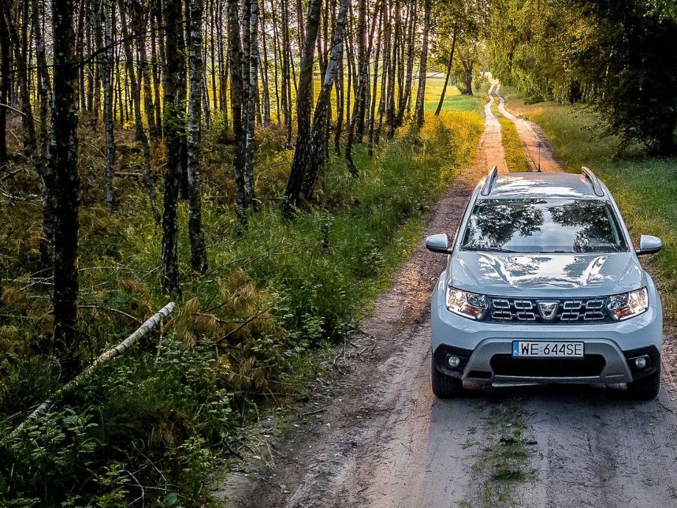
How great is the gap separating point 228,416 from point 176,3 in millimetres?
4855

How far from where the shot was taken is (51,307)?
7455mm

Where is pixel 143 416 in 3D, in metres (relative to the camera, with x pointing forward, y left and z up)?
(5.30, 1.42, -1.21)

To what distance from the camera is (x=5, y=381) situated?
18.0 ft

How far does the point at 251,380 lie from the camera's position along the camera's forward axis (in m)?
6.51

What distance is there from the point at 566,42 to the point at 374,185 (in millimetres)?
12552

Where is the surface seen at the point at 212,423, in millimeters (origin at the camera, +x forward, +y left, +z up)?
(5671, 995, -1362)

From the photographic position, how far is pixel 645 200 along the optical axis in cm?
1604

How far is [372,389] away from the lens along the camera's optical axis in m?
6.73

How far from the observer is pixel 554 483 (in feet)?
15.3

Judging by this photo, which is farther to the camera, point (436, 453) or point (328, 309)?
point (328, 309)

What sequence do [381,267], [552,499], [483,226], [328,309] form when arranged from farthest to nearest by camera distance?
[381,267] → [328,309] → [483,226] → [552,499]

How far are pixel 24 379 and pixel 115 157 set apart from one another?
13.9 metres

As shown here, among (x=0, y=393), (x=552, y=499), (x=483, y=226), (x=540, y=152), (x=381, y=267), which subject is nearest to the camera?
(x=552, y=499)

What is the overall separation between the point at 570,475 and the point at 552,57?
88.2 ft

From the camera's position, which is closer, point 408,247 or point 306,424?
point 306,424

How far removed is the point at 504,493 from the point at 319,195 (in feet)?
35.8

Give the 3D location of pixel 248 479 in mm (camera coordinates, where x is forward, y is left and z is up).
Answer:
(5099, 643, -1641)

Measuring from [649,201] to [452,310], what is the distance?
11.7 m

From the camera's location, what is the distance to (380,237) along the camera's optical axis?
42.8 ft

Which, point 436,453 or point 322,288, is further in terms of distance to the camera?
point 322,288

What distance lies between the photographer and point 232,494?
4.89m

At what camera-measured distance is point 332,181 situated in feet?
57.5
